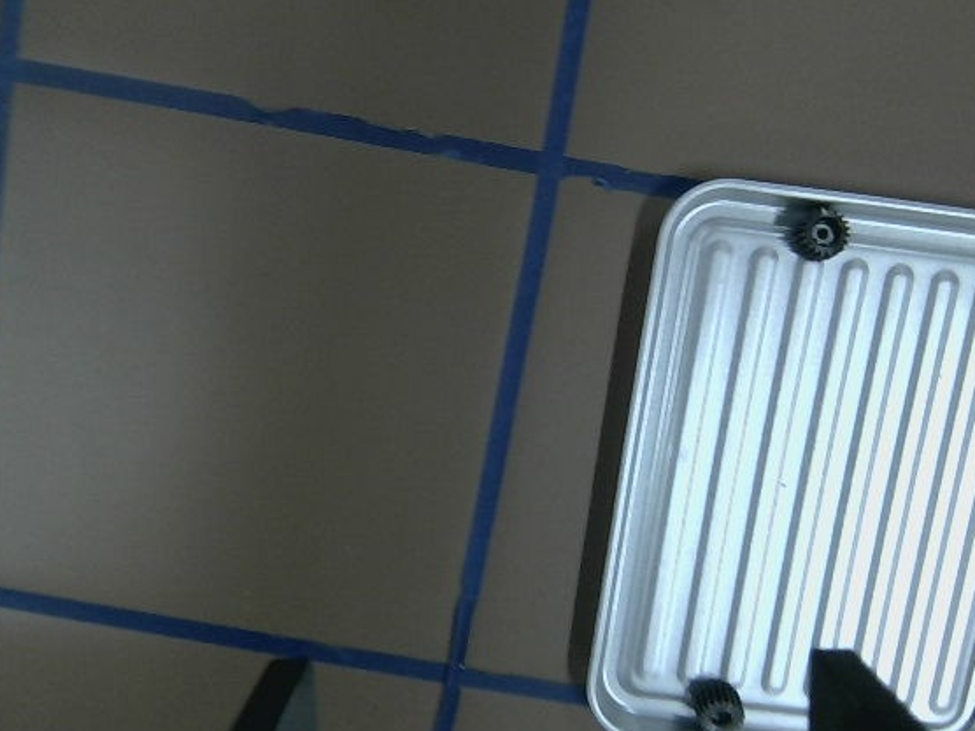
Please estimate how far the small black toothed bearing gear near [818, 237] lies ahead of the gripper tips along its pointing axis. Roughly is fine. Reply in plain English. The small black toothed bearing gear near [818, 237]: 8 inches.
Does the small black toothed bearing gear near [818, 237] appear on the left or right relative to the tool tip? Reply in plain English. Right, that's it.
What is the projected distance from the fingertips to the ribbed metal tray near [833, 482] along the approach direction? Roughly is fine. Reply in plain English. 8 inches more.
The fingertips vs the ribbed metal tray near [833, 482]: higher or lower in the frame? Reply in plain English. The fingertips are lower in the frame.
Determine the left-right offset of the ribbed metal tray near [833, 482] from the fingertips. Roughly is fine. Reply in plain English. Close to 6 inches to the right.
